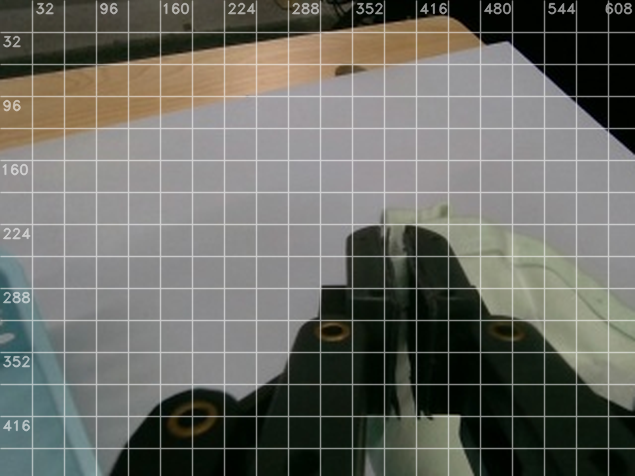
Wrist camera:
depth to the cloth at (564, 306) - 11 cm.
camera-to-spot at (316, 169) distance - 36 cm.
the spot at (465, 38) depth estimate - 59 cm.
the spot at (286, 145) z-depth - 37 cm.
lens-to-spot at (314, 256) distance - 31 cm.
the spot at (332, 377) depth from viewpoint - 6 cm.
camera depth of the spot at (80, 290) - 26 cm.
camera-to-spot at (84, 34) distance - 128 cm.
